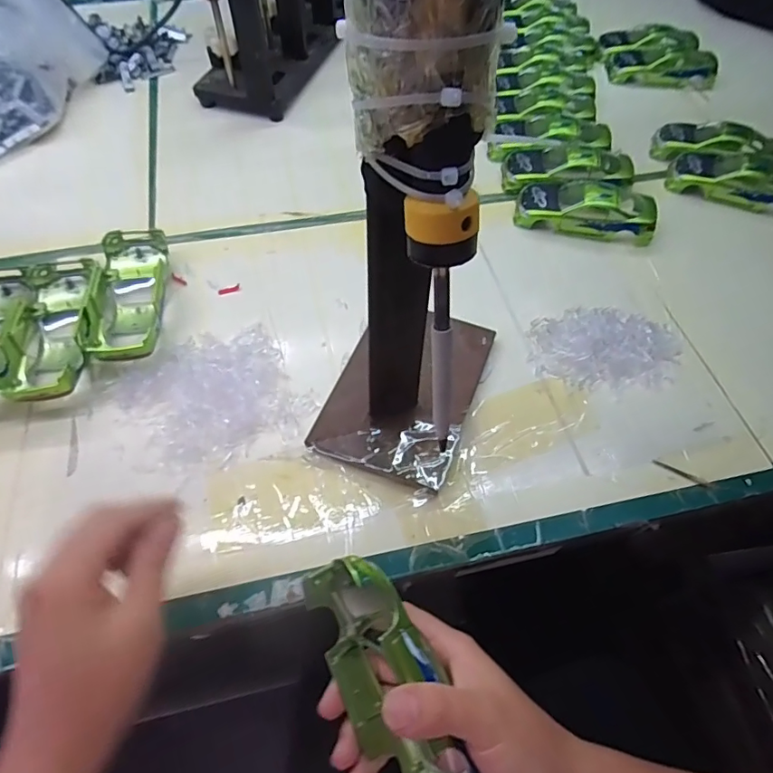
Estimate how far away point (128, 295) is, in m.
0.408
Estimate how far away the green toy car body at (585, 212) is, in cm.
49.5
